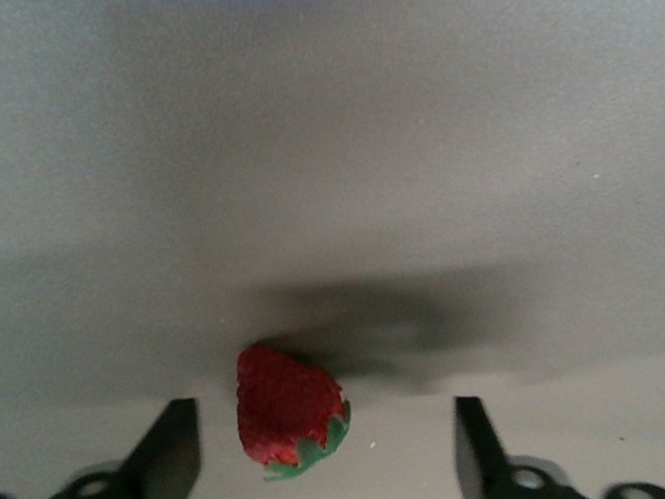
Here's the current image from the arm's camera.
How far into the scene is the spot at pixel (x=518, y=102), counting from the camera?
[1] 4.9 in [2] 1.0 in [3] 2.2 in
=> [1]
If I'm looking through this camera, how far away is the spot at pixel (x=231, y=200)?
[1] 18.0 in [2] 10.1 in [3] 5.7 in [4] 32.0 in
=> [3]
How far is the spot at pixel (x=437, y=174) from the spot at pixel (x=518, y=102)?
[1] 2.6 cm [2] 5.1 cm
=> [1]
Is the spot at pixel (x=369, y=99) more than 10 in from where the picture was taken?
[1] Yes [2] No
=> [2]
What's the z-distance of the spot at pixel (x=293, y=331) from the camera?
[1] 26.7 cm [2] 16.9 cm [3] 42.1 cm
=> [2]
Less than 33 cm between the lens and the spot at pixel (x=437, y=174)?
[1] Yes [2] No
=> [1]
